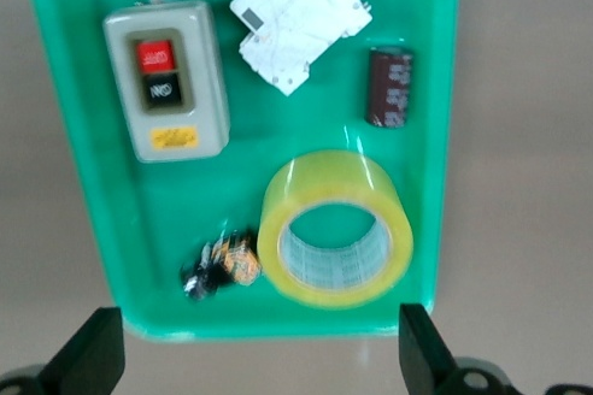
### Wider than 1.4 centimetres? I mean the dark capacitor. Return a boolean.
true

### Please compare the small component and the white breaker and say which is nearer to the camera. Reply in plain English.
That's the white breaker.

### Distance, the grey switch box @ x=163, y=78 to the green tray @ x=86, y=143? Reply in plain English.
I'd say 8.8 centimetres.

